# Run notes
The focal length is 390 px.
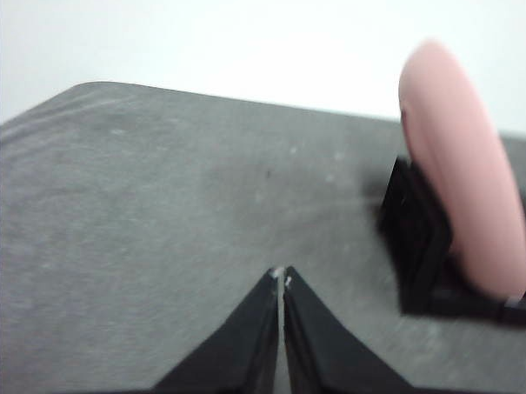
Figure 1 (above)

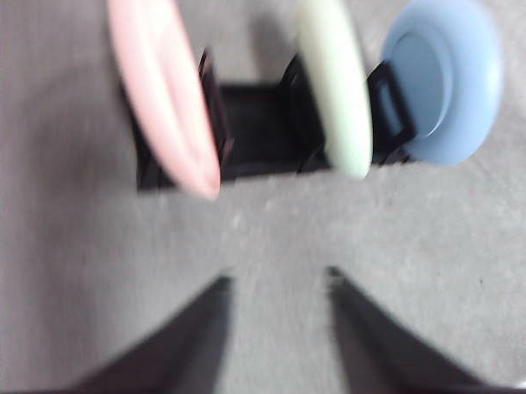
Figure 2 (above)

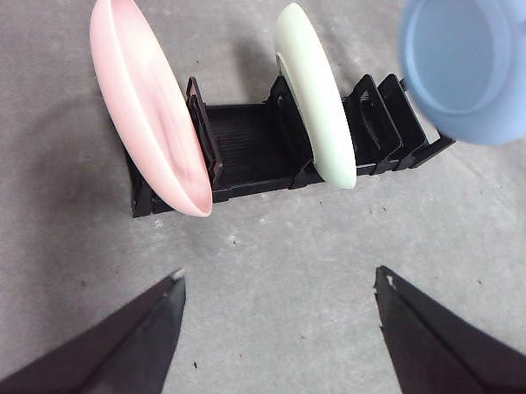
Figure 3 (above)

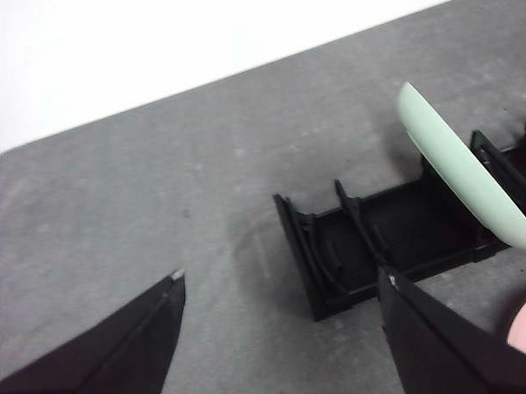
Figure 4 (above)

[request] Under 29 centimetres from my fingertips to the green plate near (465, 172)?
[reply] yes
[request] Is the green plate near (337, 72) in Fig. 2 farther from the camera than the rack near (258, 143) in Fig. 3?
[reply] no
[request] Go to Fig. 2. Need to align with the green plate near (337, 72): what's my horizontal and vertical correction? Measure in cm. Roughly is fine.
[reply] right by 4 and up by 4
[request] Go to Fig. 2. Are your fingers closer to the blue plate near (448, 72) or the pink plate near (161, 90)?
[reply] pink plate
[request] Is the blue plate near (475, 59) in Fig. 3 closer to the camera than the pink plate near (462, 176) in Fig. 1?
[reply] no
